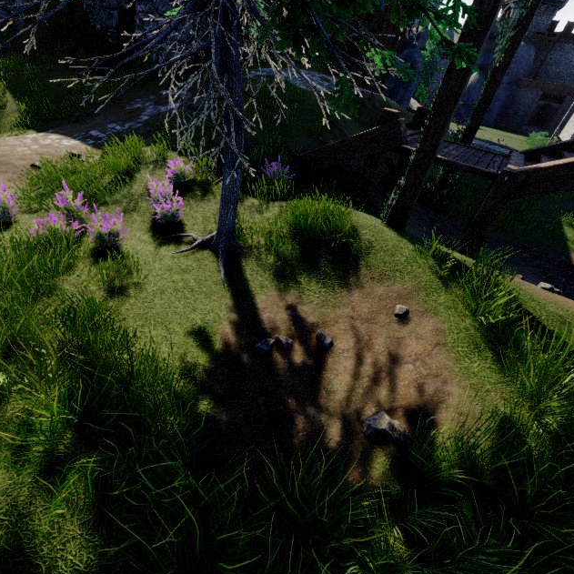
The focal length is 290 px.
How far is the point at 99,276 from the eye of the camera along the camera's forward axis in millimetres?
4315

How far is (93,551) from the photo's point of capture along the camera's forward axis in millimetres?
1912

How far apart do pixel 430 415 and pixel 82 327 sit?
12.8 feet

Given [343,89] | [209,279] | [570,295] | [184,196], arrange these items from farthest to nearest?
[184,196], [570,295], [209,279], [343,89]

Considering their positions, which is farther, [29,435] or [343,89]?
[29,435]

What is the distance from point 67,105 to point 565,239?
19785mm

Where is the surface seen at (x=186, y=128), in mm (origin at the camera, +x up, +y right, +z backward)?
(4422, -2828, -8130)

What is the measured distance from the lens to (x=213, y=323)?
13.1 ft

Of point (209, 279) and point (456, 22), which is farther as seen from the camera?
point (209, 279)

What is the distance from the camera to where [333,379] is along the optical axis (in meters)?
3.49

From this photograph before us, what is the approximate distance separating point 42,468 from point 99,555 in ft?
2.62

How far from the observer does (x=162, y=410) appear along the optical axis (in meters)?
2.76

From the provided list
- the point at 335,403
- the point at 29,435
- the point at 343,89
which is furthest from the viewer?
the point at 335,403

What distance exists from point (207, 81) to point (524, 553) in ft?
51.0

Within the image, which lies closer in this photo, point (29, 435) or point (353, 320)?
point (29, 435)

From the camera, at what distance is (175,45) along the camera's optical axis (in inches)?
515

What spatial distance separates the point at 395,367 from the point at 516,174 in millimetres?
4652

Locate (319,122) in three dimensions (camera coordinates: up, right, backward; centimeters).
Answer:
(598, 119, -1057)

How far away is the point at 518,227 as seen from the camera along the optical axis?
35.5 ft

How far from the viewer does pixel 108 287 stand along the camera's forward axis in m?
4.15

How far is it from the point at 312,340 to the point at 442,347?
1639mm

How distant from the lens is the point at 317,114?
10746 mm

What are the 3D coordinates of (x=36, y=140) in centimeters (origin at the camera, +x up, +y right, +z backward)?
(464, -794, -921)
